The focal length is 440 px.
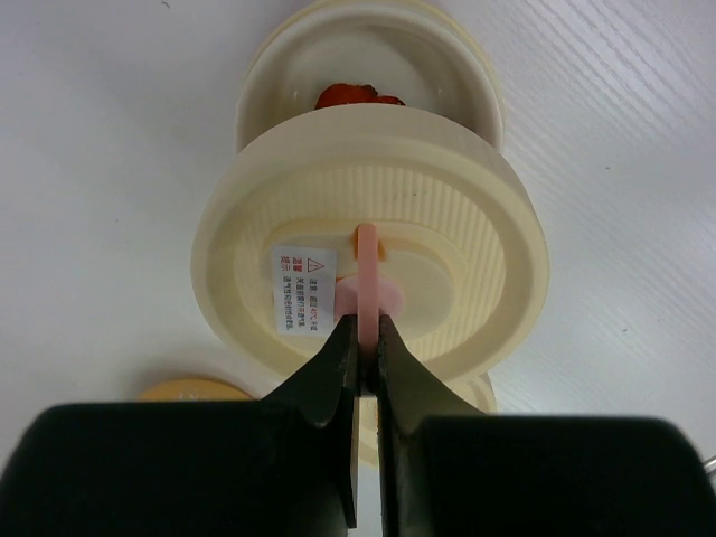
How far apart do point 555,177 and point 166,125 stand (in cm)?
20.8

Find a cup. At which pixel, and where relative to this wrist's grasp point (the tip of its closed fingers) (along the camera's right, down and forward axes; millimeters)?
[269,67], offset (-42, -106, 39)

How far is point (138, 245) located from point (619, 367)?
324 millimetres

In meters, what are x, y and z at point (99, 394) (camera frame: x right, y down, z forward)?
(-0.194, 0.092, 0.317)

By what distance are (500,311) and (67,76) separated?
233mm

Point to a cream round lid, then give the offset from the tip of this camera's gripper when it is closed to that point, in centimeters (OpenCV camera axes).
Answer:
(448, 224), offset (2.5, -3.3, -1.5)

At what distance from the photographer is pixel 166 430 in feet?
0.109

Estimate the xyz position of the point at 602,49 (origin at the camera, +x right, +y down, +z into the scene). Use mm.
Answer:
(113, -104, 205)

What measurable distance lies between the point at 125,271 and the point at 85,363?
88 mm

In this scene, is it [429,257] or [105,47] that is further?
[105,47]

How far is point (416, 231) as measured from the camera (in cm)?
13.5

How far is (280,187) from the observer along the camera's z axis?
0.414ft

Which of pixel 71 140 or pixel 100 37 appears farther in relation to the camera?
pixel 71 140

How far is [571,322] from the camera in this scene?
280 millimetres

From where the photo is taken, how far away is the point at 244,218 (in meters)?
0.133

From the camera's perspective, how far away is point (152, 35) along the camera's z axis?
206mm

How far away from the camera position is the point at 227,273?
0.146m

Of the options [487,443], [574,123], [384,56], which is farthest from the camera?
[574,123]

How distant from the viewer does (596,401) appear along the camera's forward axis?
1.030ft
